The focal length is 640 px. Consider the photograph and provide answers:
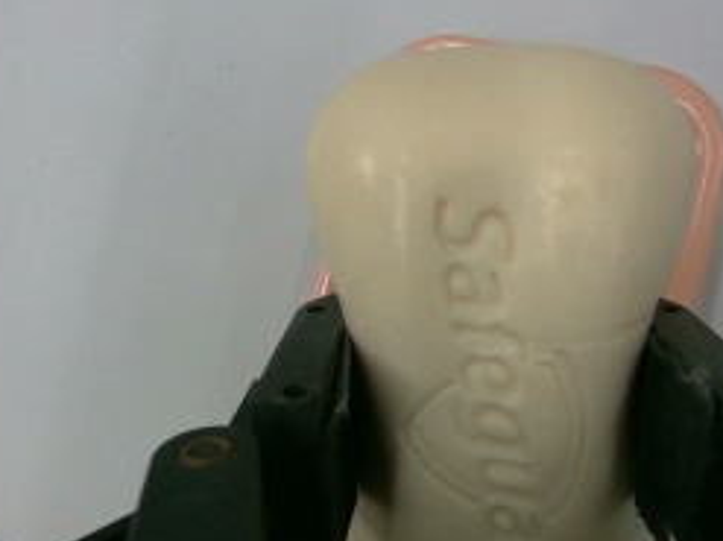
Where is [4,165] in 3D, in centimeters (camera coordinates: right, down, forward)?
(-12.2, -3.6, 23.6)

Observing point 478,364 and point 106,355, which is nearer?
point 478,364

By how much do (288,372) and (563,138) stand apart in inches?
1.58

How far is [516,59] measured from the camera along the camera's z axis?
0.07 meters

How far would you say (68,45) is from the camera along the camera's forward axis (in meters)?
0.23

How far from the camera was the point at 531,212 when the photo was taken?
0.212 ft

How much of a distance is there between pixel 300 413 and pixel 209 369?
141 mm

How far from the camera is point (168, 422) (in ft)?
0.67

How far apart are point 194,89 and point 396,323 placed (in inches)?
6.47

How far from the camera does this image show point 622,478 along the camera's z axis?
0.07m

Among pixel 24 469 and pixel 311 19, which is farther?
pixel 24 469

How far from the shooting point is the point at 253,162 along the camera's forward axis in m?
0.20

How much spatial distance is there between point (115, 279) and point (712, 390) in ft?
0.63

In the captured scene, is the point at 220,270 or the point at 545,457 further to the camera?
the point at 220,270

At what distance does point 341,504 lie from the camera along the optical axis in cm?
7.4

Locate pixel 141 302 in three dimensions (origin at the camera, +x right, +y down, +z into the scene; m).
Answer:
(-0.069, 0.011, 0.212)

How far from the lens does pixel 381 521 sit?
7.9 cm

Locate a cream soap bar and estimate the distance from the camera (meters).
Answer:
(513, 308), 0.066 meters
